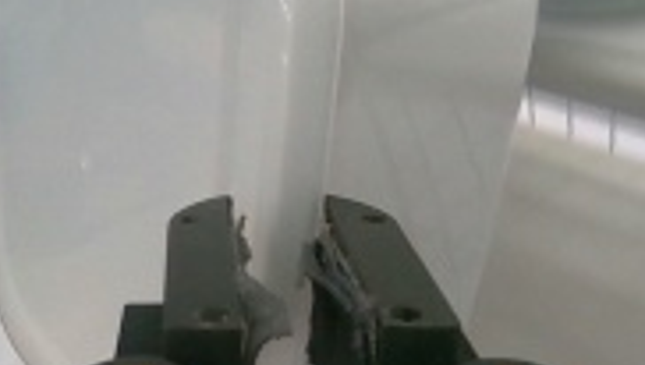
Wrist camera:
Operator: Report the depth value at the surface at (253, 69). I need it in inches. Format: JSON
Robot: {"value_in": 4.4}
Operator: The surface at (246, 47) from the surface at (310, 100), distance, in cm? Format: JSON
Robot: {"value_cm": 1.4}
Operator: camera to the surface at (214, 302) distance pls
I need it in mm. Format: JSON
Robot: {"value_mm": 79}
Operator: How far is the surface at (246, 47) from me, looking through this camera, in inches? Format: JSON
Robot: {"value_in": 4.4}
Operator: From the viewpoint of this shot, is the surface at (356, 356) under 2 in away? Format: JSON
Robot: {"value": false}
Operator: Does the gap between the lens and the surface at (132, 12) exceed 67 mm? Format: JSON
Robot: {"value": true}
